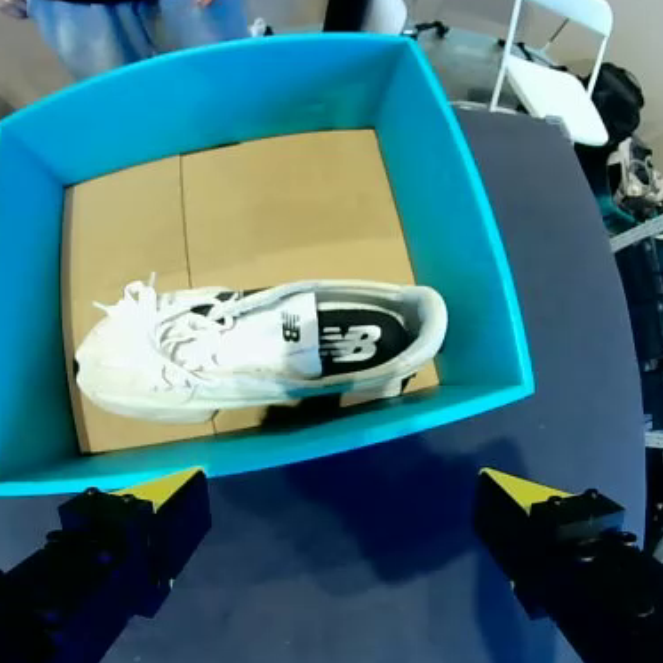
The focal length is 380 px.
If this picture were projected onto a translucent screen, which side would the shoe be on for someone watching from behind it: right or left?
right
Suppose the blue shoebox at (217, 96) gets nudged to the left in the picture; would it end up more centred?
no
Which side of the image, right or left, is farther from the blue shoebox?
right
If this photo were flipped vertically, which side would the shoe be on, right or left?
left
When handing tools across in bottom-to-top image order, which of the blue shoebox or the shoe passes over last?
the blue shoebox
